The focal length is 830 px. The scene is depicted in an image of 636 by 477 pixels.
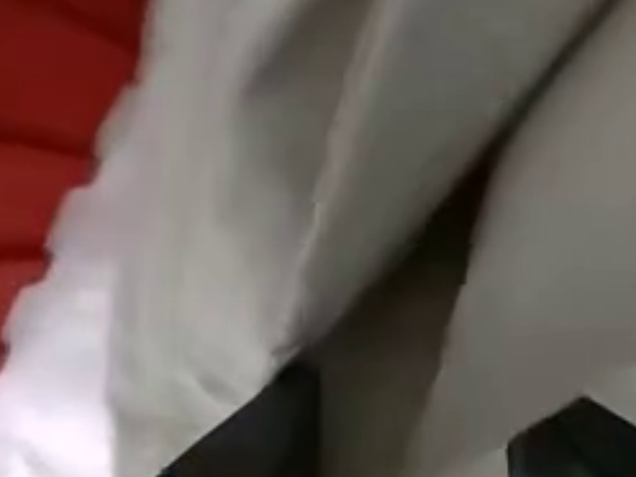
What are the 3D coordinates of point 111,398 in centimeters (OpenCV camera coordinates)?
(-5.7, 4.4, 22.8)

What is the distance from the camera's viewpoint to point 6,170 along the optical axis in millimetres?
205

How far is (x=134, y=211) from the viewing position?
0.230 m

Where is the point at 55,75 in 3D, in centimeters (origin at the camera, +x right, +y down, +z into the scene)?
(-6.3, -3.9, 20.1)

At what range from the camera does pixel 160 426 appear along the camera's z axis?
0.724 feet

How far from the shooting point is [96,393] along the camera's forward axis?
0.231 meters

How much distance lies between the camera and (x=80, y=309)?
23.5cm

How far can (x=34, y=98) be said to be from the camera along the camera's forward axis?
0.652ft

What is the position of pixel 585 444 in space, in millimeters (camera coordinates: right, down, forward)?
(26, 20, 81)

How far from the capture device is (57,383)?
0.776ft

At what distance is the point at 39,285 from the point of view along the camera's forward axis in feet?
0.792

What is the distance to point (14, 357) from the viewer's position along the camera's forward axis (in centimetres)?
24.3
